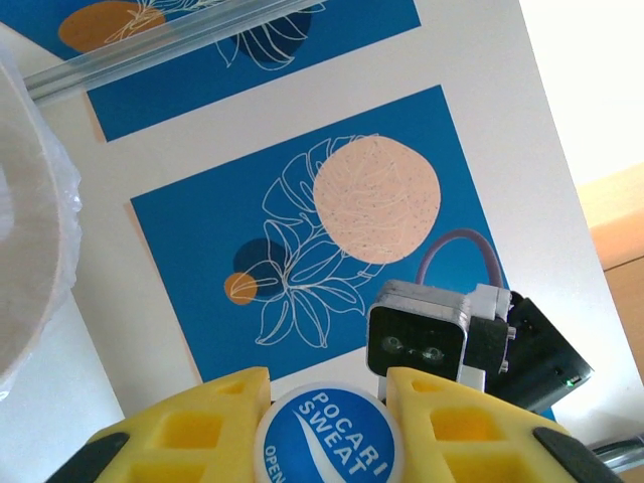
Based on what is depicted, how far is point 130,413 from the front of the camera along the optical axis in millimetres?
741

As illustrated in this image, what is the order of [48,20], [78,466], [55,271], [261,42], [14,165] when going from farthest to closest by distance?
1. [261,42]
2. [48,20]
3. [14,165]
4. [55,271]
5. [78,466]

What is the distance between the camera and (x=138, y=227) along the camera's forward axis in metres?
0.729

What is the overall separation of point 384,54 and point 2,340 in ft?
2.343

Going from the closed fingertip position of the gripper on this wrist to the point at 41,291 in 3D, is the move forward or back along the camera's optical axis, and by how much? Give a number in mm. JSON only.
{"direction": "forward", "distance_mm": 105}

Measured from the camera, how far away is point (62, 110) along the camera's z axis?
0.711 meters

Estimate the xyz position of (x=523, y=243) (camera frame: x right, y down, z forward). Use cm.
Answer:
(38.3, 0.4, 75.0)

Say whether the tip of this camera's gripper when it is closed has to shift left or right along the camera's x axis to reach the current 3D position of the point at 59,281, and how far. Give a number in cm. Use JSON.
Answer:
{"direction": "left", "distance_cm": 14.0}

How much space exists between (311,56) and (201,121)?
0.232 m

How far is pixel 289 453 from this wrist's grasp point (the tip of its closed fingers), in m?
0.029

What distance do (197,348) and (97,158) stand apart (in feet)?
1.303

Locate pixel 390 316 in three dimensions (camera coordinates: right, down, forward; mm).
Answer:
(30, 33, 175)

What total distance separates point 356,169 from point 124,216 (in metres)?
0.438

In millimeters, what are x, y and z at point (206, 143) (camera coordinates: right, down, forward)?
(-212, -179, 724)

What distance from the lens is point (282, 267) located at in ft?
2.435

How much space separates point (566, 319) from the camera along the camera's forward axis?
761 millimetres

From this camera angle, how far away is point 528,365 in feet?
0.746

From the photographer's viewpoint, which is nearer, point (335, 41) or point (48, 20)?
point (48, 20)

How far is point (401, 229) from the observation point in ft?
2.439

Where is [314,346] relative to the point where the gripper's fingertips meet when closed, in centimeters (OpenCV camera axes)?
(-1.7, 16.6, 65.9)

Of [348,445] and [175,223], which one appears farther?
[175,223]

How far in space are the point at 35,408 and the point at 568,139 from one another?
109.2cm

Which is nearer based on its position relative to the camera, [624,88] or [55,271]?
[55,271]

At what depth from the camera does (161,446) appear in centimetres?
6.2

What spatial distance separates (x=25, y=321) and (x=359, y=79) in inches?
26.21

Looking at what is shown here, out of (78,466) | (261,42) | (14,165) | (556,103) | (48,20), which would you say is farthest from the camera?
(556,103)

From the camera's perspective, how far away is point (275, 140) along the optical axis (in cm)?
72.7
